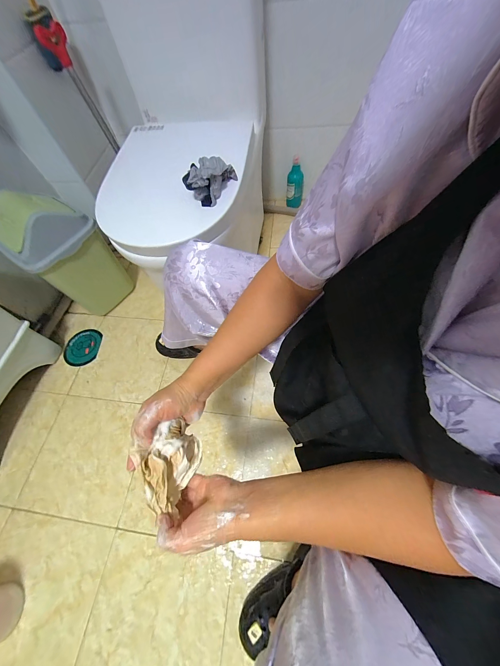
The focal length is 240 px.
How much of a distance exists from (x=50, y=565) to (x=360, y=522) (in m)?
0.810

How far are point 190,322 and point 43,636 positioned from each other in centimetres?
79.6

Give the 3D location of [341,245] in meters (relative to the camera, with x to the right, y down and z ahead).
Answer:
(0.086, -0.084, 0.227)

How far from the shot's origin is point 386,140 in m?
0.167

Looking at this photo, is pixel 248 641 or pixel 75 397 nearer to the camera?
pixel 248 641

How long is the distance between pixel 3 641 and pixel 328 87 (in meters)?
1.780

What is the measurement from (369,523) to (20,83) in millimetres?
1202

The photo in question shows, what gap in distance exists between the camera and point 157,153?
76.2 centimetres

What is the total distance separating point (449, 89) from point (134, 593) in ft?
3.181

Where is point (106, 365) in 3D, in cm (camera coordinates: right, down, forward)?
(-51.9, 11.0, 87.8)

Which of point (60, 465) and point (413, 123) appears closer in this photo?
point (413, 123)

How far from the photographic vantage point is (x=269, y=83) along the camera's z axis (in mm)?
761

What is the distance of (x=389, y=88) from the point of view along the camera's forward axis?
0.156m

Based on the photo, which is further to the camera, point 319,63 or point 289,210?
point 289,210

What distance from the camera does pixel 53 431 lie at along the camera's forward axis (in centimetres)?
77.6

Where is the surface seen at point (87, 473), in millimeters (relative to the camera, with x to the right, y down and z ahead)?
(-471, 402, 719)

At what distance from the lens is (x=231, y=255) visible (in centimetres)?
38.6

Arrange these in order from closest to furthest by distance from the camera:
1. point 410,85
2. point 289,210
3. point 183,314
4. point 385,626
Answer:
1. point 410,85
2. point 385,626
3. point 183,314
4. point 289,210

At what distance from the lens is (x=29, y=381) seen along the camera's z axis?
33.03 inches

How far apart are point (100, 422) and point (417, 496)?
84.6 centimetres

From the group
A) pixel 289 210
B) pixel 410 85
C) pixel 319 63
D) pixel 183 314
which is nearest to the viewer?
pixel 410 85

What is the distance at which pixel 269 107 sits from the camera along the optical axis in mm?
823

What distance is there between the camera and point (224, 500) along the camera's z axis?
0.996ft
